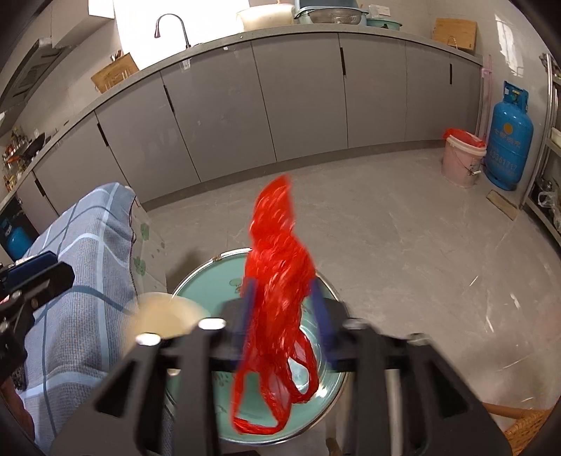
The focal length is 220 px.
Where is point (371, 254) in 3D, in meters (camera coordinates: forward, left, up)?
(0.707, -0.316, -0.082)

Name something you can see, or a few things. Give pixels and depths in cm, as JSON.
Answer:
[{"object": "red plastic bag", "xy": [277, 263], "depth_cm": 11.8}]

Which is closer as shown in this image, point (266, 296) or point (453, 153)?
point (266, 296)

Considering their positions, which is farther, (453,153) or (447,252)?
(453,153)

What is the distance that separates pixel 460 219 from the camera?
72.1cm

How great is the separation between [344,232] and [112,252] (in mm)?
738

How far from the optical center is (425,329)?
47.6 cm

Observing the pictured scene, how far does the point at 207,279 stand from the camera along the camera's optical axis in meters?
0.259

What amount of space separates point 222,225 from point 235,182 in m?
0.322

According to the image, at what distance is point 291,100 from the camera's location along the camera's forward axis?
2.907ft

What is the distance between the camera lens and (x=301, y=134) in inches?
40.11

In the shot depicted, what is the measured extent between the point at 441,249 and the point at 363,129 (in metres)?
0.752

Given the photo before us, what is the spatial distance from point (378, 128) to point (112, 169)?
1526 mm

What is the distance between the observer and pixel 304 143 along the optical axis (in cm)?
105.8

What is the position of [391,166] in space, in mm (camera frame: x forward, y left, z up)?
(1063, -619, 360)

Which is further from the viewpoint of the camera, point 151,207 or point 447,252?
point 151,207

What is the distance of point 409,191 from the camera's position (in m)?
0.901

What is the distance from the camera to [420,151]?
1145 mm
